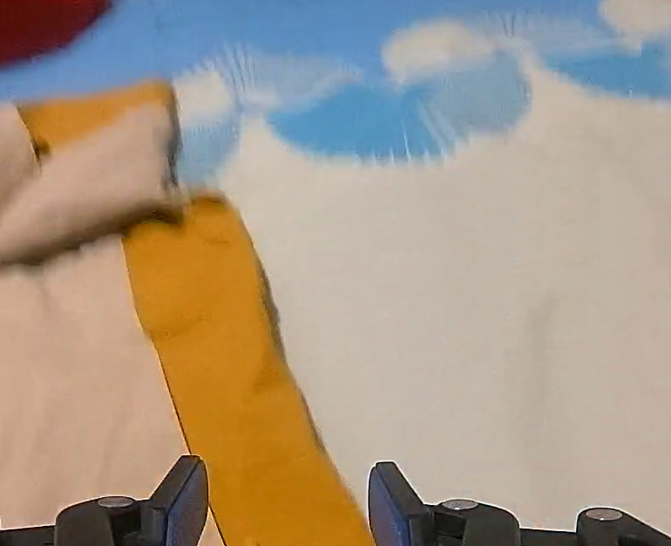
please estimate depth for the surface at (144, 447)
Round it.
That's 32 cm.

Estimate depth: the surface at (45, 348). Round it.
Estimated at 39 cm.

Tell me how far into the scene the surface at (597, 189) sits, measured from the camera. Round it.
Somewhere near 46 cm.

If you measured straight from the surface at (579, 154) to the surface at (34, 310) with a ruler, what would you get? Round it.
The distance is about 43 cm.

